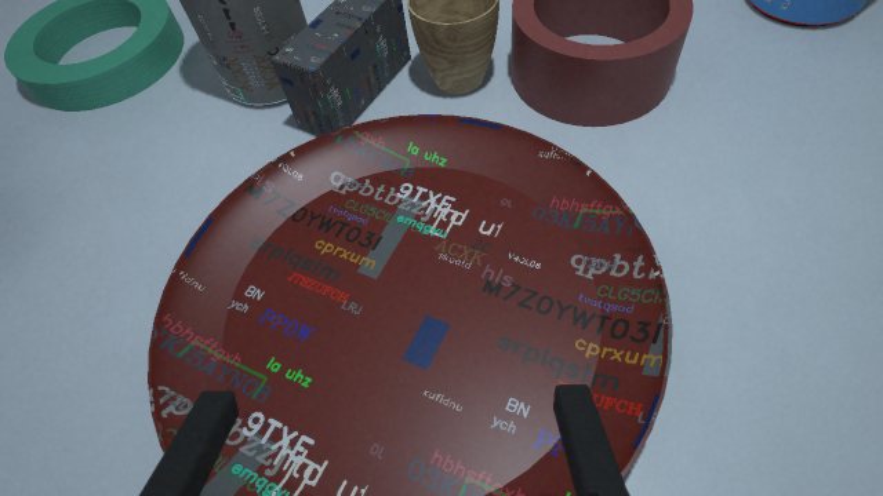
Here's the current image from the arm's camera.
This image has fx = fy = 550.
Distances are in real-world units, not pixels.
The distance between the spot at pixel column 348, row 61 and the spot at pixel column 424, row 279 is 13.8 cm.
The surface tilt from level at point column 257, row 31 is 90 degrees.
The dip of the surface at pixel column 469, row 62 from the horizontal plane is 79 degrees.
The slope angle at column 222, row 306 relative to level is 21 degrees.
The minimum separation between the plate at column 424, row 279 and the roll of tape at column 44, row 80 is 14.6 cm.
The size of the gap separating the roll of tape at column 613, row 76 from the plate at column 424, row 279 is 3.2 cm.
